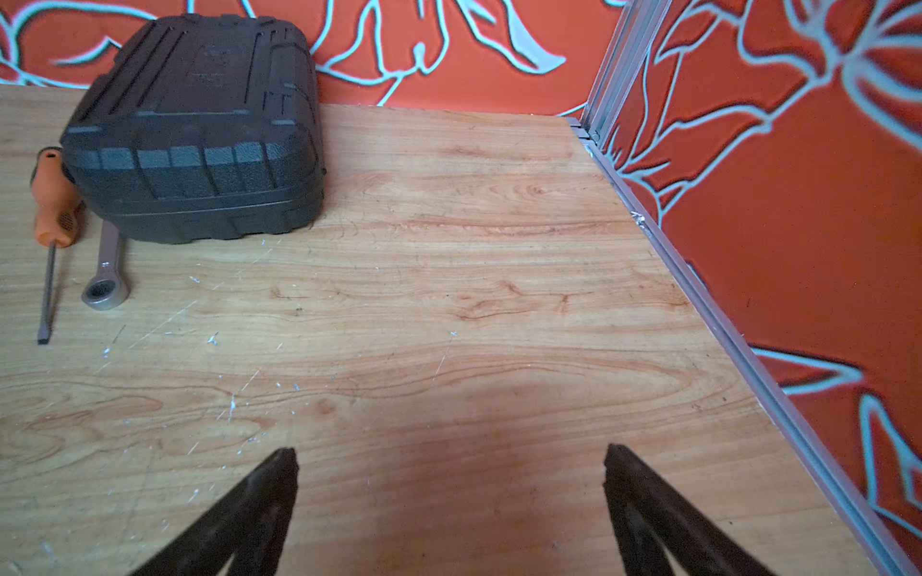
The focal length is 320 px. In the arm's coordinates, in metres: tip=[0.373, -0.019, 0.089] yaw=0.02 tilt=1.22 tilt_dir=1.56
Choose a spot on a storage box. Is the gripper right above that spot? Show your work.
Storage box: at (193, 149)
Spot straight below the gripper: (439, 514)
Error right in the image ~ -0.152 m
Error up in the image ~ 0.150 m
Image right, in the arm's axes = (cos(yaw), sin(yaw)) = (cos(0.02), sin(0.02)) = (1.000, 0.020)
Image up, in the arm's axes = (-sin(yaw), cos(yaw)) = (-0.020, 1.000)
Move = error right * image right + error up * image up = -0.152 * (1.000, 0.020) + 0.150 * (-0.020, 1.000) = (-0.155, 0.147) m
Target = tip + move = (0.373, -0.019) + (-0.155, 0.147) = (0.218, 0.128) m
Length of the move = sqrt((-0.155)**2 + 0.147**2) = 0.214 m
Lined up (within 0.02 m)? 0.214 >= 0.02, so no
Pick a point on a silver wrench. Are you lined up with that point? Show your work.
Silver wrench: at (107, 289)
Spot straight below the gripper: (439, 514)
Error right in the image ~ -0.204 m
Error up in the image ~ 0.099 m
Image right, in the arm's axes = (cos(yaw), sin(yaw)) = (cos(0.02), sin(0.02)) = (1.000, 0.020)
Image up, in the arm's axes = (-sin(yaw), cos(yaw)) = (-0.020, 1.000)
Move = error right * image right + error up * image up = -0.204 * (1.000, 0.020) + 0.099 * (-0.020, 1.000) = (-0.206, 0.095) m
Target = tip + move = (0.373, -0.019) + (-0.206, 0.095) = (0.167, 0.076) m
Length of the move = sqrt((-0.206)**2 + 0.095**2) = 0.227 m
Lined up (within 0.02 m)? 0.227 >= 0.02, so no
